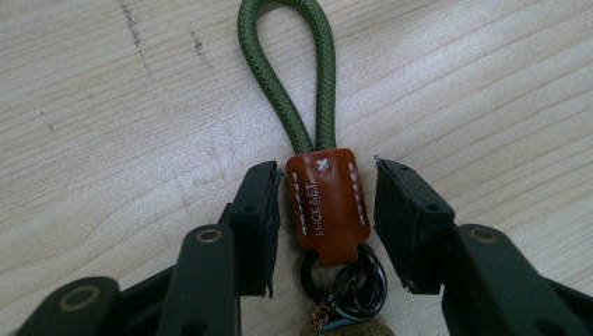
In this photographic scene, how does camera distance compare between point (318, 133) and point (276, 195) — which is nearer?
point (276, 195)

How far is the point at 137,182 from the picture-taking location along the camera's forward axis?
0.376 feet

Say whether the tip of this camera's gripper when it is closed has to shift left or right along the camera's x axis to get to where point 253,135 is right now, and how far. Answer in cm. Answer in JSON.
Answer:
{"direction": "left", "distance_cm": 2.6}

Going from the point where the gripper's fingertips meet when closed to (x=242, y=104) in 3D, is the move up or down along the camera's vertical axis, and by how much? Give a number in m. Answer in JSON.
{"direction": "up", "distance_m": 0.032}

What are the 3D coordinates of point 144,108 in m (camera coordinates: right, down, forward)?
(-0.058, -0.023, 0.115)

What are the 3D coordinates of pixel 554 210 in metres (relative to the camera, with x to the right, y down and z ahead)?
(0.100, 0.016, 0.117)

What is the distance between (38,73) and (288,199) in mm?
106

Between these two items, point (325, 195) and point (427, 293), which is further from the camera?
point (325, 195)

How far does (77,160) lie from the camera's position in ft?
0.374

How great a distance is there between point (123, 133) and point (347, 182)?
86 mm

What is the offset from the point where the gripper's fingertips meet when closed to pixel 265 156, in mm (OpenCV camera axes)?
(-22, -12, 2)

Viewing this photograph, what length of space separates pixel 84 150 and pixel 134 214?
3.1 centimetres

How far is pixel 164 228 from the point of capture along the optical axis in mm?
115

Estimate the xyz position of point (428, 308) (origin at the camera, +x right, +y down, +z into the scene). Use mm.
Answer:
(50, 54, 115)

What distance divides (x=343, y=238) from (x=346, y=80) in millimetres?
59

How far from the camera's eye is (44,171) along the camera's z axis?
0.373 ft

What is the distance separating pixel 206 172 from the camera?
0.115 metres

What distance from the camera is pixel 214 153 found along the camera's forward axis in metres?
0.115

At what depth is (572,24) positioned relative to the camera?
11.7 centimetres

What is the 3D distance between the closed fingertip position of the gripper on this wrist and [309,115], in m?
0.028

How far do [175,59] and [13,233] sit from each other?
8.9 cm

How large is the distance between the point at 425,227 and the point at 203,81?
9.2cm

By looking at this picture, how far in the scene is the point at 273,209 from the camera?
0.275 ft

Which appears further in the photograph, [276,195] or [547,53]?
[547,53]

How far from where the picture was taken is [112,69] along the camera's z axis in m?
0.114
